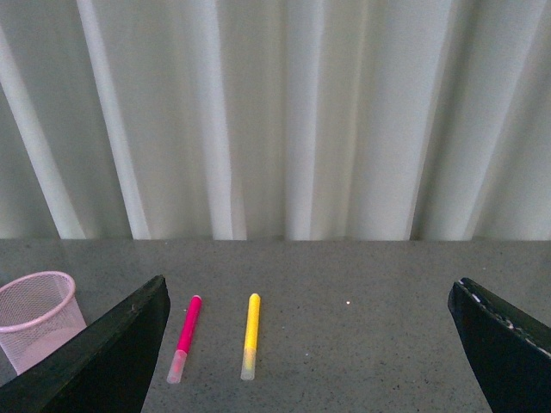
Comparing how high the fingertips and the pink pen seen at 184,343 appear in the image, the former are higher.
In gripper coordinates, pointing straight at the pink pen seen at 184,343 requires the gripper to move down.
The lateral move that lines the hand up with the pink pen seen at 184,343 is 123 millimeters to the left.
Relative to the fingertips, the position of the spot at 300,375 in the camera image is lower.
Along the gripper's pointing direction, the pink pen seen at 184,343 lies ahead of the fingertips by 211 millimeters.
